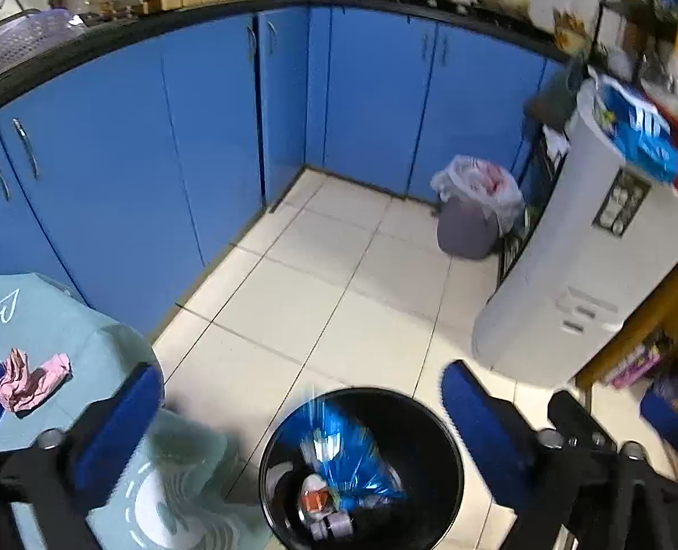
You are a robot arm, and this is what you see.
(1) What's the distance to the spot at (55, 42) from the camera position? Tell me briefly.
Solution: The depth is 0.405 metres.
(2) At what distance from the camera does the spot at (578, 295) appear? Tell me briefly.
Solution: Approximately 0.652 metres.
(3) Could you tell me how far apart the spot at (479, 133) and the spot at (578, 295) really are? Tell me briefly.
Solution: I get 0.705 metres.
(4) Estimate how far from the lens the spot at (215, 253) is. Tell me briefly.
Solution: About 1.051 metres from the camera.
